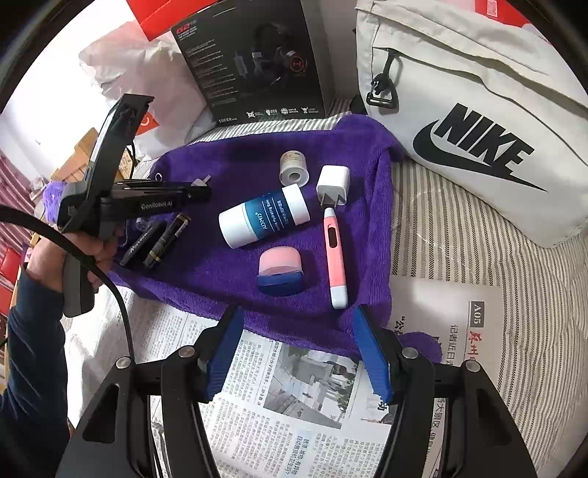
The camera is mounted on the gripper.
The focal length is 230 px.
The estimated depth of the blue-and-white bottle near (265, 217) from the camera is 184 mm.
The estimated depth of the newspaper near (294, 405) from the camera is 138 mm.
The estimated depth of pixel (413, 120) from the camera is 176 mm.
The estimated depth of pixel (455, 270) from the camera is 160 mm.
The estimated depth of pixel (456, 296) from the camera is 142 mm.
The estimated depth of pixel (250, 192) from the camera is 249 mm.
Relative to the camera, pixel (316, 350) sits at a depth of 157 mm.
